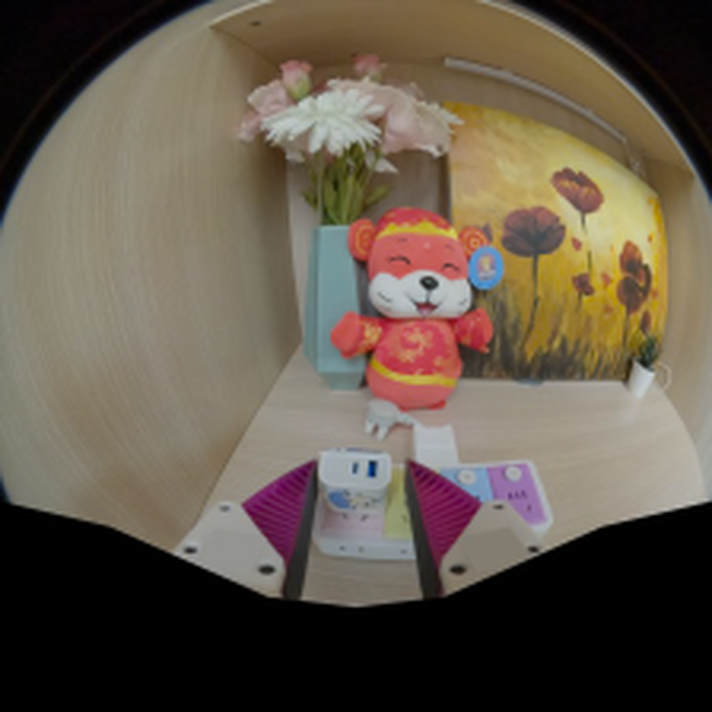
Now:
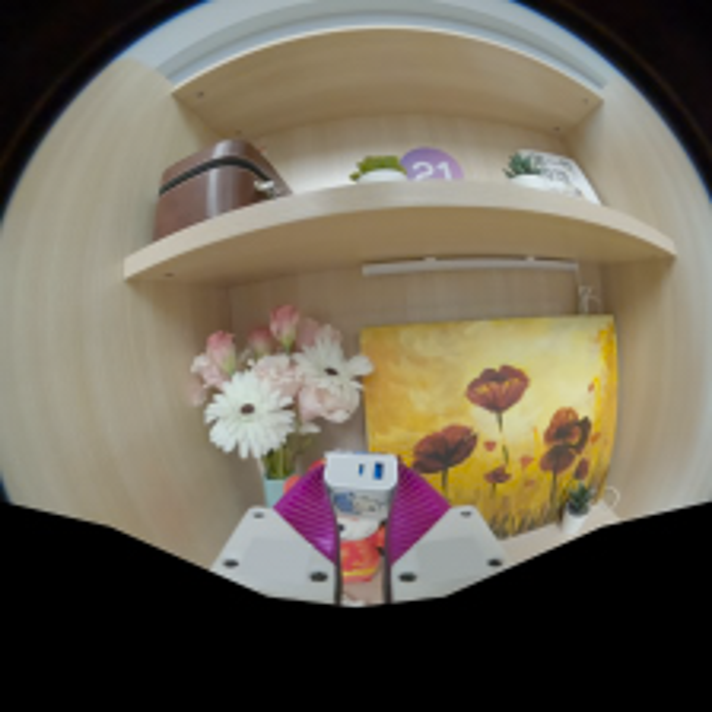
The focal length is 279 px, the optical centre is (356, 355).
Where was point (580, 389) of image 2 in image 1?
[642, 233]
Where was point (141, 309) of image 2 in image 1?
[215, 43]
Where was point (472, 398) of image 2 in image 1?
[557, 188]
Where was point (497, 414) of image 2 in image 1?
[580, 214]
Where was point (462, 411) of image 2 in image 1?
[549, 197]
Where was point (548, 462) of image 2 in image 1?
[622, 293]
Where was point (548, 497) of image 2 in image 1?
[621, 339]
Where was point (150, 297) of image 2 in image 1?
[225, 40]
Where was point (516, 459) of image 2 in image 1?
[598, 272]
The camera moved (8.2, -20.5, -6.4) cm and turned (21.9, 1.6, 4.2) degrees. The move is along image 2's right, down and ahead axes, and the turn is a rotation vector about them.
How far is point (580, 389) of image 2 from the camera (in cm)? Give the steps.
Match in image 1: (642, 233)
Lens distortion: too large to triangulate
Estimated depth ≈ 36.1 cm
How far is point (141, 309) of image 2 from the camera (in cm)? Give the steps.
Match in image 1: (215, 43)
Lens distortion: too large to triangulate
Estimated depth ≈ 25.0 cm
